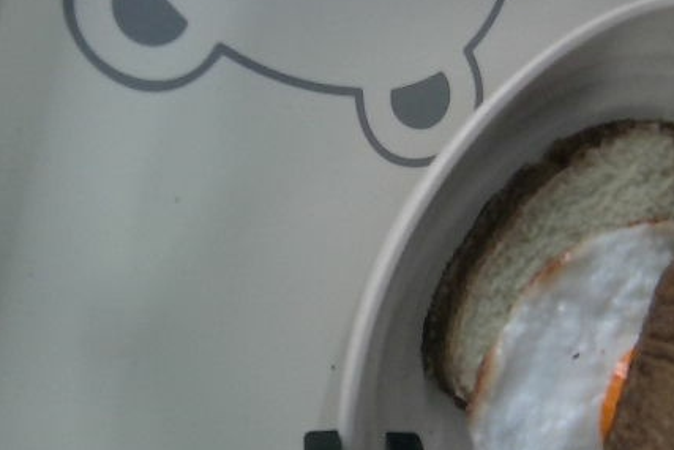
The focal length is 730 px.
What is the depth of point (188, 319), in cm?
17.3
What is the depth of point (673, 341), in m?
0.157
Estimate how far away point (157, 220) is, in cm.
16.7
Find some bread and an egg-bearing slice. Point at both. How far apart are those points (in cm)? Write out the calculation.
Bread: at (611, 176), depth ≈ 17.5 cm
Egg-bearing slice: at (545, 378), depth ≈ 17.3 cm
Offset across the image ≈ 5.1 cm
Depth offset = 17.5 - 17.3 = 0.2 cm
Straight-line distance = √(offset across the image² + depth offset²) = √(5.1² + 0.2²) = 5.1 cm
